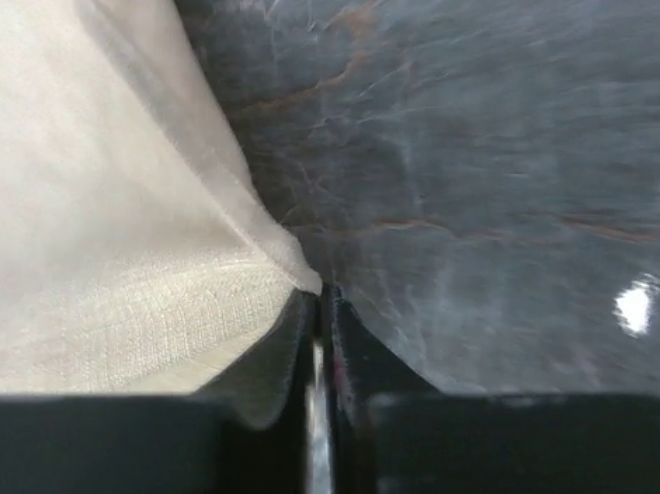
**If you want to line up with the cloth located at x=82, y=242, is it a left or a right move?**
left

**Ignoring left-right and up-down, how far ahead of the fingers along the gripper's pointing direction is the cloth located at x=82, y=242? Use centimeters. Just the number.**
7.0

